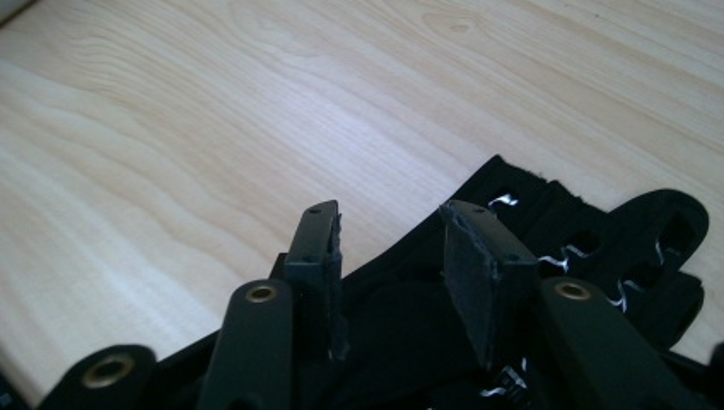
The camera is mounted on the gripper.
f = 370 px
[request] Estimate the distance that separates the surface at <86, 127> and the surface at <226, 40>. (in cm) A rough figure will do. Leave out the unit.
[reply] 10
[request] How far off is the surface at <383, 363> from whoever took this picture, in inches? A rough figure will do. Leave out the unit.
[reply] 6
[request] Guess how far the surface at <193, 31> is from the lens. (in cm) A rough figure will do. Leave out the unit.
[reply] 23
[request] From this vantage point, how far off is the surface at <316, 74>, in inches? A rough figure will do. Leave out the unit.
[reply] 8
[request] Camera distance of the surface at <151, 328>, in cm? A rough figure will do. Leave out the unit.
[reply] 17
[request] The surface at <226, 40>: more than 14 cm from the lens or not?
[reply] Yes.
